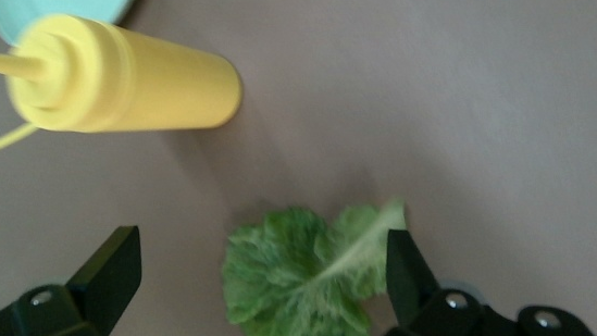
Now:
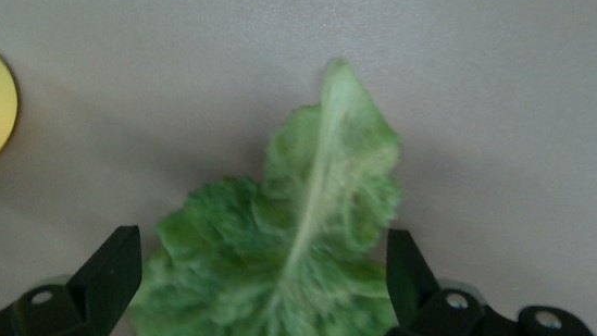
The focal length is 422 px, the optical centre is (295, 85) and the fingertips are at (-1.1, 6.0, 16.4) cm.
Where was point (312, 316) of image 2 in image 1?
[313, 310]
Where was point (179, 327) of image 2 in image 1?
[247, 268]
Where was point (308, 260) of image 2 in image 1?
[328, 282]
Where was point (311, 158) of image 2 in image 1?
[359, 234]
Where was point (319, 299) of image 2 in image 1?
[321, 304]
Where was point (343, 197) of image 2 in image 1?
[363, 264]
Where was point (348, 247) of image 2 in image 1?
[351, 290]
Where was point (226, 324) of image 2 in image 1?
[271, 283]
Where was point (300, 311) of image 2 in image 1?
[309, 303]
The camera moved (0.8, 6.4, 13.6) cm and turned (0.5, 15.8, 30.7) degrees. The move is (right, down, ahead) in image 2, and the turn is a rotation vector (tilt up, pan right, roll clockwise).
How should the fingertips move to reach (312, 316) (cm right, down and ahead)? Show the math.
Same point in image 1: (313, 310)
Lens distortion: small
With the camera's turn undone = (313, 310) rotated by (-0.5, -15.8, -30.7) degrees = (315, 302)
Shift in y = 302 - 316 = -14 px
Pixels from centre = 302 - 85 = 217 px
Depth = (focal length · move down - pixels from centre · move ahead) / shift = (422 · 6.4 - 217 · 13.6) / (-14) = (2700.8 - 2951.2) / (-14) = -250.4 / (-14) = 17.9 cm
Right of the camera = (x - centre x) · depth / focal length = (312 - 295) · 17.9 / 422 = 0.7 cm
Down from the camera = (y - centre y) · depth / focal length = (316 - 85) · 17.9 / 422 = 9.8 cm
Offset = (right, down, depth) - fingertips = (0.7, 9.8, 17.9) - (-1.1, 6.0, 16.4) = (1.8, 3.8, 1.5) cm
Would closing now pinch that exact spot? no
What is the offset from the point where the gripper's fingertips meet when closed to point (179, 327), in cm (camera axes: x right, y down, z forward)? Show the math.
Same point in image 1: (247, 268)
Lens distortion: small
With the camera's turn undone = (247, 268) rotated by (-0.5, -15.8, -30.7) degrees = (237, 309)
Shift in x = 237 - 179 = 58 px
Pixels from centre = 237 - 295 = -58 px
Depth = (focal length · move right - pixels from centre · move ahead) / shift = (422 · 0.8 - (-58) · 13.6) / 58 = (337.6 - (-788.8)) / 58 = 1126.4 / 58 = 19.4 cm
Right of the camera = (x - centre x) · depth / focal length = (179 - 295) · 19.4 / 422 = -5.3 cm
Down from the camera = (y - centre y) · depth / focal length = (327 - 85) · 19.4 / 422 = 11.1 cm
Offset = (right, down, depth) - fingertips = (-5.3, 11.1, 19.4) - (-1.1, 6.0, 16.4) = (-4.2, 5.1, 3.0) cm
Would closing now pinch that exact spot? no
